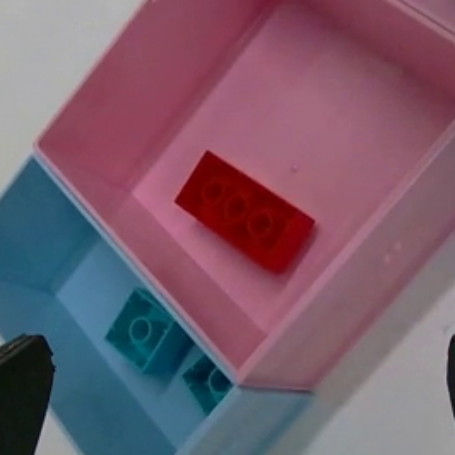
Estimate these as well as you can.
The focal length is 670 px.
which is nearer, the red brick or the light blue end bin at [86, 286]
Should be the red brick.
which is nearer, the containers or the wide pink bin at [300, 81]
Should be the containers.
How long is the red brick please?
About 6.8 centimetres, I think.
From this photo, how wide is the red brick?
I'd estimate 3.3 centimetres.
Let me check the distance from the red brick at [245, 211] to the wide pink bin at [300, 81].
~7.8 centimetres
